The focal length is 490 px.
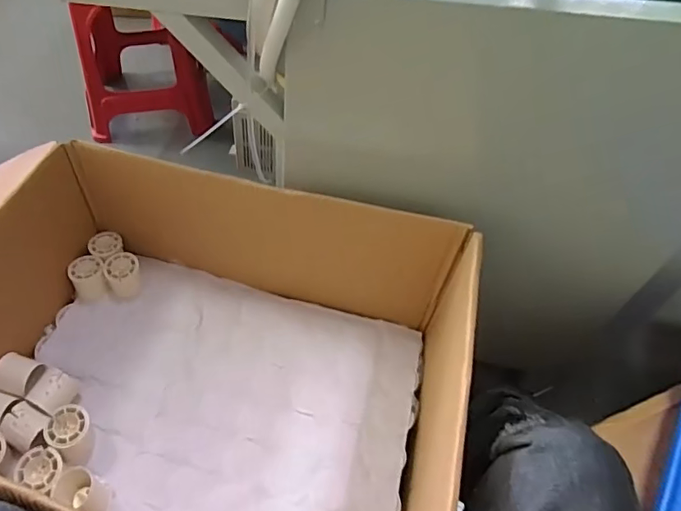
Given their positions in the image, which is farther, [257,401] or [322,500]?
[257,401]

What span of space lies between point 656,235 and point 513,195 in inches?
7.24

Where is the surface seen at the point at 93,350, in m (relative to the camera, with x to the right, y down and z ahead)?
(-0.375, 0.145, 0.691)

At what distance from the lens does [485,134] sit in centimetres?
80.7

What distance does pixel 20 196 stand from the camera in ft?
1.898

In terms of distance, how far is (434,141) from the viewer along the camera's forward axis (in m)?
0.845

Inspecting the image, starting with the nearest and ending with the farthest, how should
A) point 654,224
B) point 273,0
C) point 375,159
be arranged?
point 273,0 → point 654,224 → point 375,159

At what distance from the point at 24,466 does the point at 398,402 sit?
0.487 meters

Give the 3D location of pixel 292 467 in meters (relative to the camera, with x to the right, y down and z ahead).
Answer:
(-0.066, 0.272, 0.641)

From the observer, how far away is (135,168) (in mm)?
648

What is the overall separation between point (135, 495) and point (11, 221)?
0.385 m

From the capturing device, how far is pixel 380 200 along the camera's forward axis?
0.896 metres

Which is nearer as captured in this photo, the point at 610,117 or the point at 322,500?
the point at 322,500

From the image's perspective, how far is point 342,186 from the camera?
0.899 meters

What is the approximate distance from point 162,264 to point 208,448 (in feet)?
1.031

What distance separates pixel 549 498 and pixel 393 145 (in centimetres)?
58.0

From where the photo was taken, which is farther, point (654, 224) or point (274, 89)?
point (654, 224)

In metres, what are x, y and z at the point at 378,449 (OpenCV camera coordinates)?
(0.042, 0.250, 0.666)

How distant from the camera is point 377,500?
2.059 feet

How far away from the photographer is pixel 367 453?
2.170 ft

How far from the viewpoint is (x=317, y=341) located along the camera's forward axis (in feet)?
2.464

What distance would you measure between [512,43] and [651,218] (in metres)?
0.291

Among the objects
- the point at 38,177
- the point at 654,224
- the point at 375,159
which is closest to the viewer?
the point at 38,177
